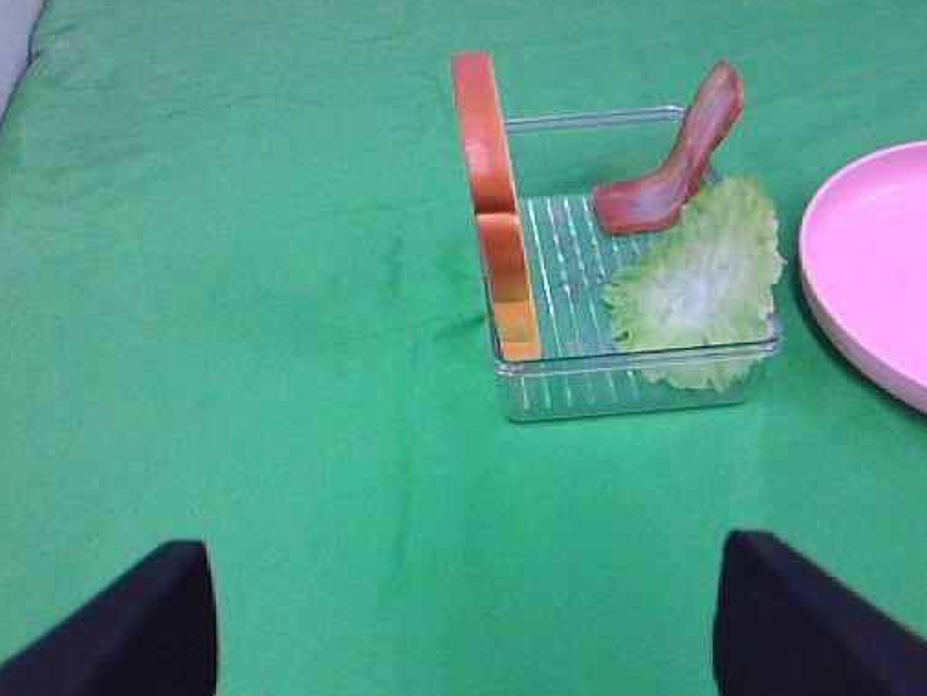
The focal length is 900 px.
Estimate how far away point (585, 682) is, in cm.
36.1
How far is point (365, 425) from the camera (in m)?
0.45
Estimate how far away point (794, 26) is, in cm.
67.6
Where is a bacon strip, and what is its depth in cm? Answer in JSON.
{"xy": [642, 204], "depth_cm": 54.2}
